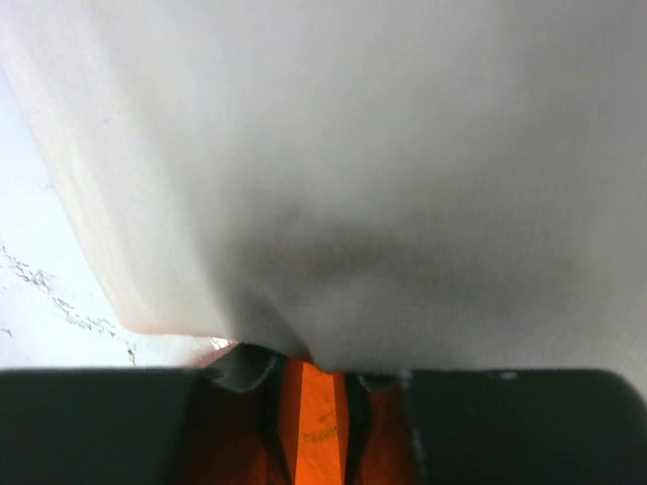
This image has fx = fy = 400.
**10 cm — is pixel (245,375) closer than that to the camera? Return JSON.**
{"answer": true}

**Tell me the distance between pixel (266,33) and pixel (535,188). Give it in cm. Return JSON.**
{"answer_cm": 9.2}

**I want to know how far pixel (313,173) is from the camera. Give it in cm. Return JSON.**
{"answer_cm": 12.4}

